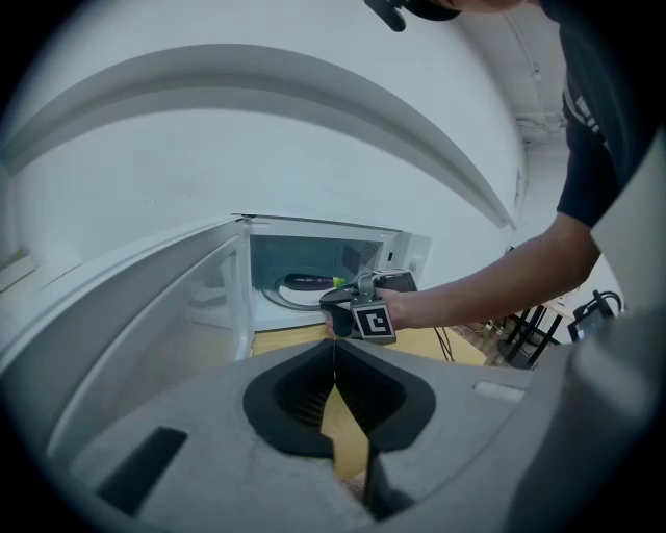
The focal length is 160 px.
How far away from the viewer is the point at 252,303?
0.277m

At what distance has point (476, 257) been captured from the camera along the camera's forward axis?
138.9 centimetres

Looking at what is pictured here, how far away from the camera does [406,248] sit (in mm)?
348

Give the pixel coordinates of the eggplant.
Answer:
(307, 280)

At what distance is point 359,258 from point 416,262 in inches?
6.15

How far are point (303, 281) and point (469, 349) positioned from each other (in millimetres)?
526

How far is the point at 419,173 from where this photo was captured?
0.723 meters

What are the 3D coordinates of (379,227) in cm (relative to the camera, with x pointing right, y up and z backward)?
(9.9, 8.0, -33.0)

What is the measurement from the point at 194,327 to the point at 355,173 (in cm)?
68.7

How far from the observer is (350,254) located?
497 mm

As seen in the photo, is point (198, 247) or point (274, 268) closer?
point (198, 247)

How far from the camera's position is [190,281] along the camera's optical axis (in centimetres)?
9.1

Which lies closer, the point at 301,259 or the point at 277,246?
the point at 277,246

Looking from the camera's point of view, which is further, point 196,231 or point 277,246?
point 277,246

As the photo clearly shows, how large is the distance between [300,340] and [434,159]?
1116 millimetres

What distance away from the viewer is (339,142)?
0.525m

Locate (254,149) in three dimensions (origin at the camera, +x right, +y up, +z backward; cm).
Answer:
(-26.7, 38.8, -42.6)

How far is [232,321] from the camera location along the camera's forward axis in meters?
0.196
